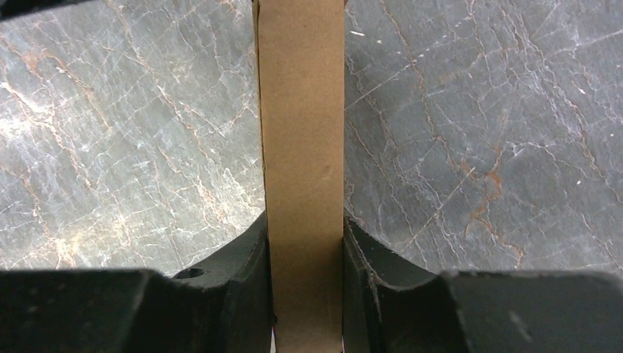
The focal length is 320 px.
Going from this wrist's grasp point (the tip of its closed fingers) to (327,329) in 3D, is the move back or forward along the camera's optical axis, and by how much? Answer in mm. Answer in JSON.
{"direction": "back", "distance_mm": 36}

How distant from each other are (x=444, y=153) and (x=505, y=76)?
52mm

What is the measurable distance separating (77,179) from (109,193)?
2.6 centimetres

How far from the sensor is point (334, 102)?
93 mm

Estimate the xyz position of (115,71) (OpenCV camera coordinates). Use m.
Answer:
(-0.126, -0.068, 0.204)

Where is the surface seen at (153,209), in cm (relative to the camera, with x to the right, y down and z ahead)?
(-10.9, 2.3, 22.1)

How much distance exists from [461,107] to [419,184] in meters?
0.050

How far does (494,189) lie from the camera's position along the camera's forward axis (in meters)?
0.186

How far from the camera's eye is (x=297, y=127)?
0.304ft

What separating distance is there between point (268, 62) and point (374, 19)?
0.116 meters

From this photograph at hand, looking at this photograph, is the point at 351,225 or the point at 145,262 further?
the point at 145,262

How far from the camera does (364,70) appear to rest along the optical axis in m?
0.182

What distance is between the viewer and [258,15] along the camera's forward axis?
8.3cm

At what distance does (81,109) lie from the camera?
213mm

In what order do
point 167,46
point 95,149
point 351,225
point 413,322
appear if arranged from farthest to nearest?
point 95,149
point 167,46
point 351,225
point 413,322

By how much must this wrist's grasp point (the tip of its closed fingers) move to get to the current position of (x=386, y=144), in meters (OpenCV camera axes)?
(0.047, -0.036, 0.040)

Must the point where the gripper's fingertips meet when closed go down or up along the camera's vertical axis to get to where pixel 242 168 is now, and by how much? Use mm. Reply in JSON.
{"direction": "up", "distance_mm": 22}

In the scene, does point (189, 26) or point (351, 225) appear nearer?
point (351, 225)

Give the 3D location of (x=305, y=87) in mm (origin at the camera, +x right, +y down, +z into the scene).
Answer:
(-1, -25, 90)

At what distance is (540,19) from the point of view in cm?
16.5

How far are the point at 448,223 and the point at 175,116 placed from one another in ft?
0.605

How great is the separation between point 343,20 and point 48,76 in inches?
8.83

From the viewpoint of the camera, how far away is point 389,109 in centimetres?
18.5

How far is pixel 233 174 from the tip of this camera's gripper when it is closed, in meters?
0.077

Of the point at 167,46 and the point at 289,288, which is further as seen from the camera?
the point at 167,46

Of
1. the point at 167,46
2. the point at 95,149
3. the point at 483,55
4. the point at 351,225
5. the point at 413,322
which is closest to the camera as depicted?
the point at 413,322

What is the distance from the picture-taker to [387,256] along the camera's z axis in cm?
8.7
